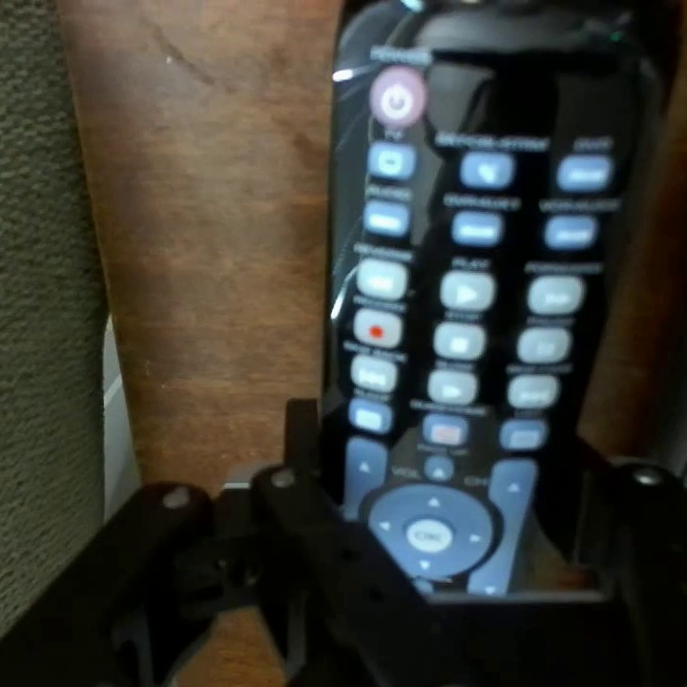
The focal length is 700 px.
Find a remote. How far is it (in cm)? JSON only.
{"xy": [500, 96], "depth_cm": 10.1}
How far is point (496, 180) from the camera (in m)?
0.106
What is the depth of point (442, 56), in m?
0.101
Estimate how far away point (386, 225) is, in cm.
11.4
